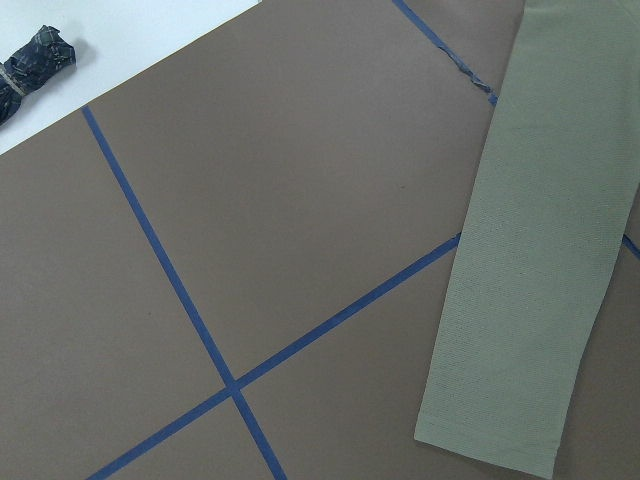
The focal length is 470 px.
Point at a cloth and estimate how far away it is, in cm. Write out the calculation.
Location: (556, 185)
Edges: (470, 204), (618, 247)
Size in pixels = √((618 − 470)² + (247 − 204)²) = 154 px
Actual size ≈ 14.6 cm
Depth = focal length × actual size ÷ size in pixels = 470 × 14.6 ÷ 154 = 44.6 cm
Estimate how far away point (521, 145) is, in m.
0.496
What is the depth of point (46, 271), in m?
0.511
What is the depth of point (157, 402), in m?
0.452
